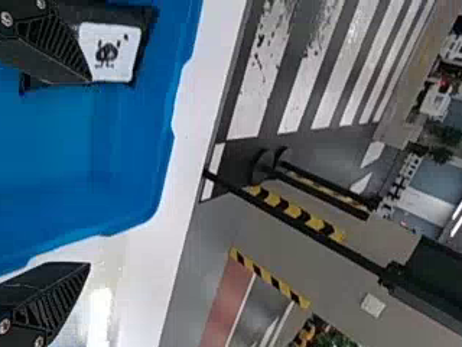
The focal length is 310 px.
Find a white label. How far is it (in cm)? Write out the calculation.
Location: (109, 41)
Edges: (106, 80), (110, 25)
Size in pixels = √((110 − 106)² + (80 − 25)²) = 55 px
Physical size ≈ 5.3 cm
Depth = focal length × physical size / size in pixels = 310 × 5.3 / 55 = 29.9 cm
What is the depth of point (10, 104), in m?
0.28
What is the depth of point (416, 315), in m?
1.98
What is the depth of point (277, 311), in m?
6.05
